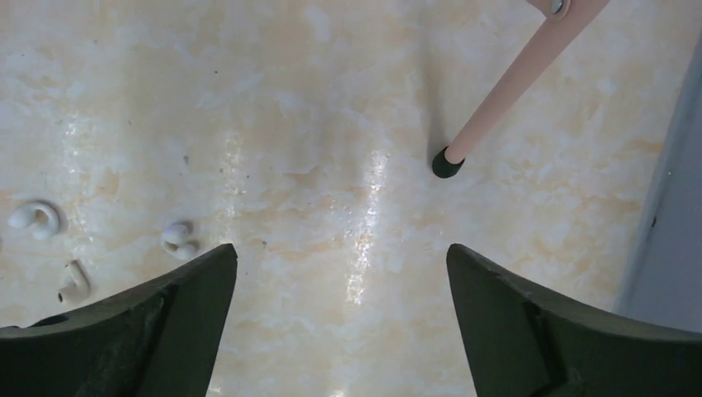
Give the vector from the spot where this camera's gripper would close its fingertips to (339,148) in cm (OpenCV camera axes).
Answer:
(-0.5, -6.0, 11.8)

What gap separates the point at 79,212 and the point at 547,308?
0.30m

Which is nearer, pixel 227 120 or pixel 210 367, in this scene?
pixel 210 367

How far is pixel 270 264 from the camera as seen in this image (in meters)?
0.28

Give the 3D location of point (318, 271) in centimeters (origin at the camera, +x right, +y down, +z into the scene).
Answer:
(-2.6, 5.6, 28.5)

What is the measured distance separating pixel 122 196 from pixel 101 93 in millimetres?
72

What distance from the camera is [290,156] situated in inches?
10.41

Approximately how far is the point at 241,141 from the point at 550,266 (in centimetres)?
27.5

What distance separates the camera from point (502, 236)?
297 millimetres

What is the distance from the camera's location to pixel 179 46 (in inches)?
9.49

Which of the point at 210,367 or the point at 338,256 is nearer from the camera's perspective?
the point at 210,367

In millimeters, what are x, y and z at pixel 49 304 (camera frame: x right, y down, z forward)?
(-227, 78, 266)

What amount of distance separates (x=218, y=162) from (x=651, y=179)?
1.168 ft

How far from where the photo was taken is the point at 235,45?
0.803 feet

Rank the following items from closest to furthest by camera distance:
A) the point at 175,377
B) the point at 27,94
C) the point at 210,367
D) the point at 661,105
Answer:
the point at 175,377 < the point at 210,367 < the point at 27,94 < the point at 661,105

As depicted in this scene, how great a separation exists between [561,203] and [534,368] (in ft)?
0.84

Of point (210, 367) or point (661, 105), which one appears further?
point (661, 105)

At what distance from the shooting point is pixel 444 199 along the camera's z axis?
28.5 centimetres

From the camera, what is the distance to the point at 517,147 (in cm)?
28.3

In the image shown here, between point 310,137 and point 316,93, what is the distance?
0.105 ft

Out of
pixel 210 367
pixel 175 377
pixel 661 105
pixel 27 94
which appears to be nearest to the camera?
pixel 175 377

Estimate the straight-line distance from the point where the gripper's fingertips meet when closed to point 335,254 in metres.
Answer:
0.14

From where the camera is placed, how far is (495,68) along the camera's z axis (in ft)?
0.88

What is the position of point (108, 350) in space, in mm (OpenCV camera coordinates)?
(-47, 29, 69)

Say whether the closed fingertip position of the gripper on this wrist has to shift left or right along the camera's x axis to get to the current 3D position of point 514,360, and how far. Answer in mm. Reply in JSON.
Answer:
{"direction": "right", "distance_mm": 45}

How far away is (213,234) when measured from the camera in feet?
0.88

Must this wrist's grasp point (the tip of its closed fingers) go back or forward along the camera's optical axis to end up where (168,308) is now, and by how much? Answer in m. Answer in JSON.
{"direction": "back", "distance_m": 0.058}
